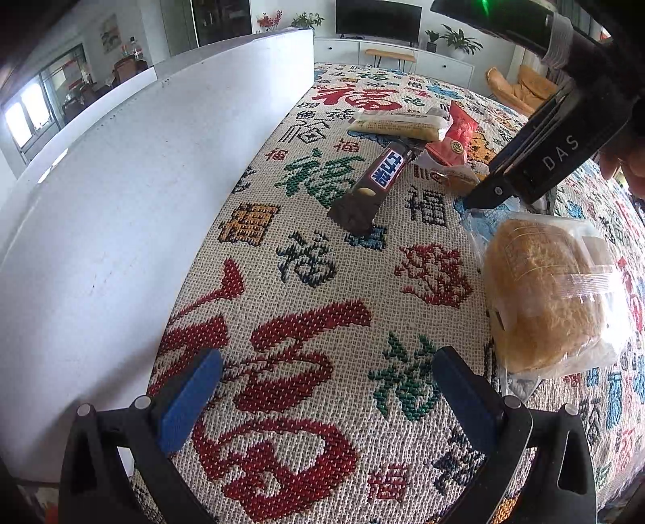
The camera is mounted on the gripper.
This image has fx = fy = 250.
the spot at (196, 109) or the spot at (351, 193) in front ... spot at (196, 109)
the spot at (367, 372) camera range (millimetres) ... 106
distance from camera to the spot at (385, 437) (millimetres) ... 90
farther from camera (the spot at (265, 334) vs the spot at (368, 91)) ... spot at (368, 91)
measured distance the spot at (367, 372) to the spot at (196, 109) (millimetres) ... 161
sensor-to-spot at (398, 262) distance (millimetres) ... 136
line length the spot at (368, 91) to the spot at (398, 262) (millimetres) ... 304
